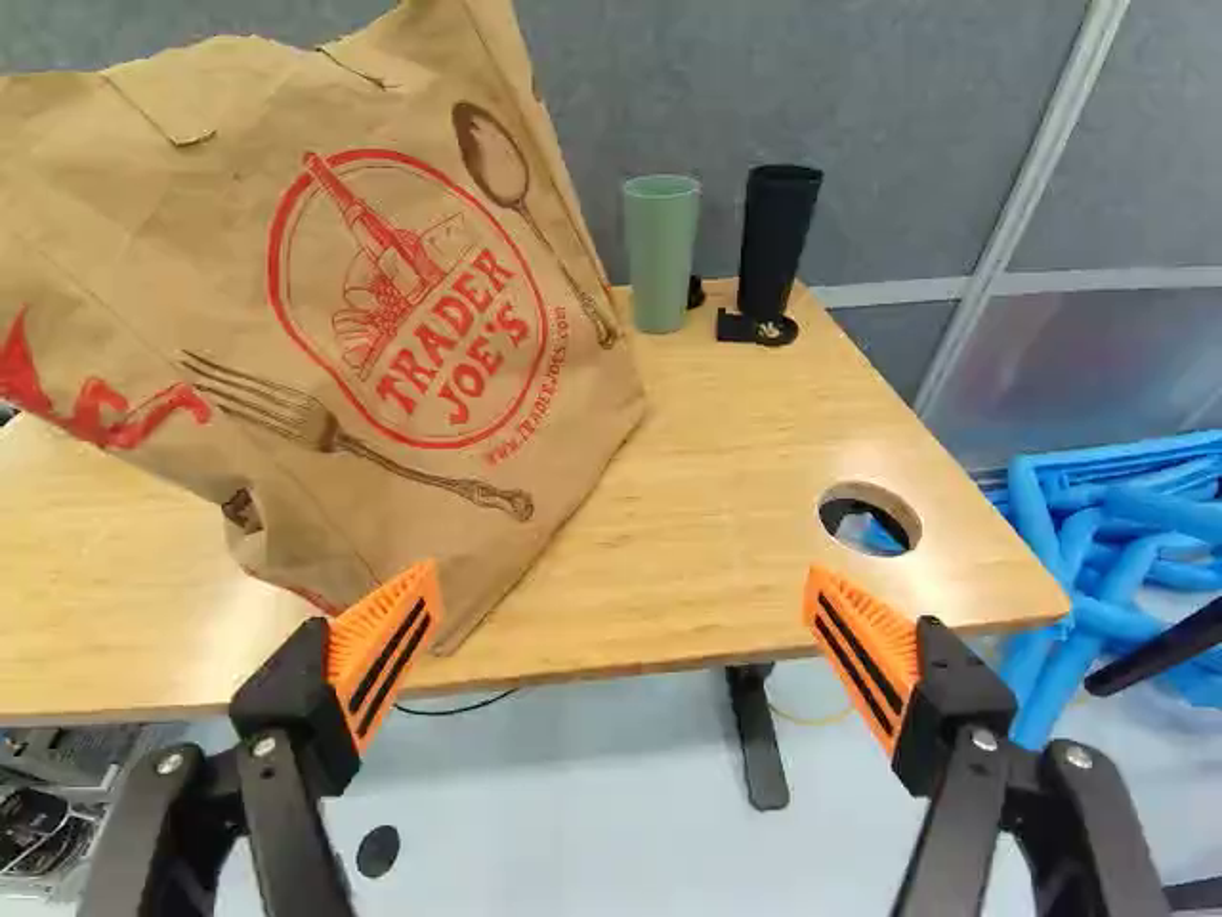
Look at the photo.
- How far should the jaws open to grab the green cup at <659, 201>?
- ~7.8cm
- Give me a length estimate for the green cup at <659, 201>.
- ~20.7cm
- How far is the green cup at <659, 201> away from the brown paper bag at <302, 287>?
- ~41.5cm
